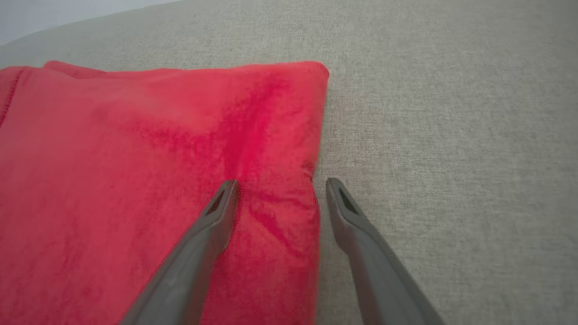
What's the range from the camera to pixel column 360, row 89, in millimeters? The depth is 135 mm.
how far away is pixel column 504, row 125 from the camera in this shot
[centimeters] Estimated at 11.2 cm.
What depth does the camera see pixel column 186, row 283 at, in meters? That's 0.061 m.
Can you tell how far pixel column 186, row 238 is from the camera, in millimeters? Roughly 74 mm from the viewpoint.
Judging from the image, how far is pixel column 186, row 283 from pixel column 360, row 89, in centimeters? Close to 13.4 cm.
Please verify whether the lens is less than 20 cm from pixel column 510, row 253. yes
